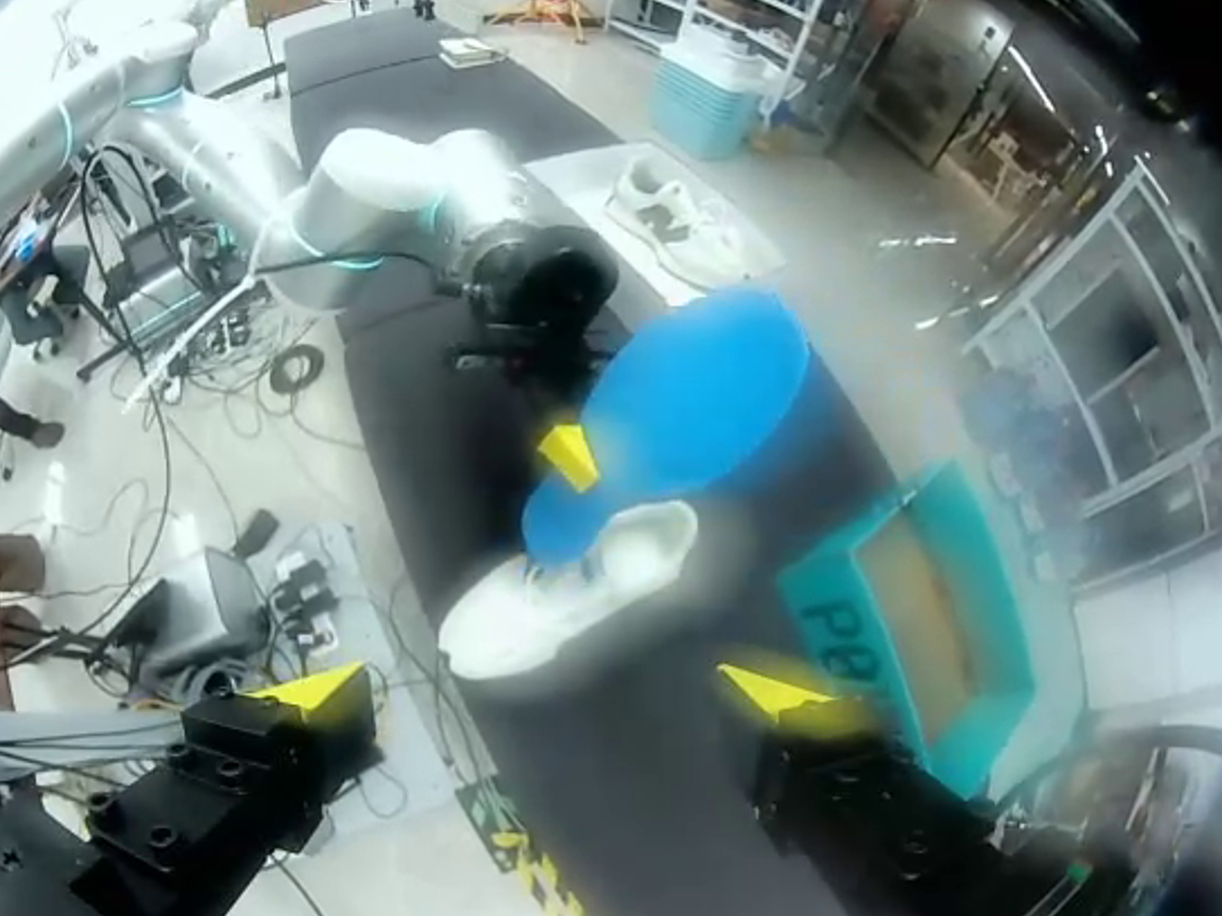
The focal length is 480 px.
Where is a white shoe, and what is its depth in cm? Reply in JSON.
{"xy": [509, 624], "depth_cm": 43.3}
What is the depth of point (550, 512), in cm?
33.0
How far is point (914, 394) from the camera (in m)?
1.694
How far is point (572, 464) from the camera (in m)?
0.285
